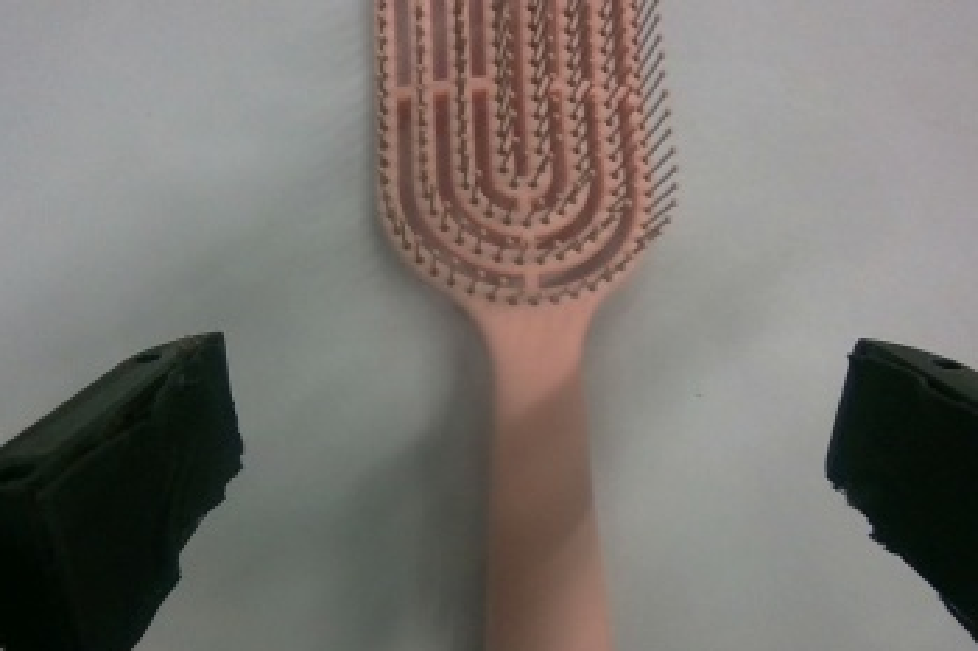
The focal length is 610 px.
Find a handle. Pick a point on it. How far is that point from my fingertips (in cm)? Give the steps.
Where the fingertips would meet: pixel (526, 376), depth ~ 11.4 cm
Handle: pixel (546, 579), depth ~ 12.4 cm
Forward = object depth - fingertip depth = 12.4 - 11.4 = 1.0 cm
Right of the fingertips ~ 0.5 cm
Down from the fingertips ~ 4.3 cm
Total distance = sqrt(forward**2 + right**2 + down**2) = sqrt(1.0**2 + 0.5**2 + 4.3**2) = 4.4 cm
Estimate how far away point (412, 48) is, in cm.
16.0
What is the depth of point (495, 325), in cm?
13.9
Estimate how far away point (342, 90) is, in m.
0.162
